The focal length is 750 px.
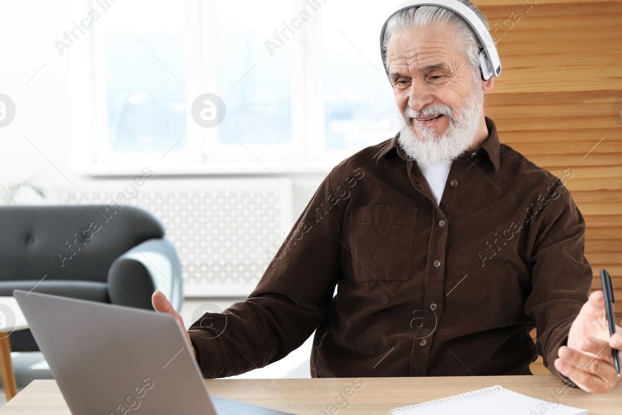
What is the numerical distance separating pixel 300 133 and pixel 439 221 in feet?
11.6

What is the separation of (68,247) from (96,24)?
1953mm

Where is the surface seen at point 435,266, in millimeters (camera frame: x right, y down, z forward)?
(244, 116, 1457)

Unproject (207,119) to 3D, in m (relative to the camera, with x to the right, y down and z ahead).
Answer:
(-0.69, -0.59, 5.01)

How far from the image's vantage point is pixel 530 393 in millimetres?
1086

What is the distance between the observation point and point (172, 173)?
4854mm

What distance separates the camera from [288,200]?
4724mm

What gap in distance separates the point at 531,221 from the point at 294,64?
3594mm

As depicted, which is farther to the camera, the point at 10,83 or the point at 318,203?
the point at 10,83

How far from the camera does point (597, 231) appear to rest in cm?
216

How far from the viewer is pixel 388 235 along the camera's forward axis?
1517mm

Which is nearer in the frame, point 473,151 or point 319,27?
point 473,151

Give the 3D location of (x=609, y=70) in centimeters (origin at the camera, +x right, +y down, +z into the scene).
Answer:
(86, -39, 214)

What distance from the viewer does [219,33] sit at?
4.96 metres

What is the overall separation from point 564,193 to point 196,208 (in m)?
3.46

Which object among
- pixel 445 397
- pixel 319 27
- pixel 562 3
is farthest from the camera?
pixel 319 27

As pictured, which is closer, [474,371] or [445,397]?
[445,397]

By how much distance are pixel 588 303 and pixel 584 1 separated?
4.44 ft

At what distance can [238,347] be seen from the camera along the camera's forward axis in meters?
1.35

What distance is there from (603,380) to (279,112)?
13.4 ft

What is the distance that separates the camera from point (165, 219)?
478 cm

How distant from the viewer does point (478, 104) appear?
1.64 m

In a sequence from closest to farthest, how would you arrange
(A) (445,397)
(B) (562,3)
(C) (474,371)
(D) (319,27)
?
(A) (445,397), (C) (474,371), (B) (562,3), (D) (319,27)
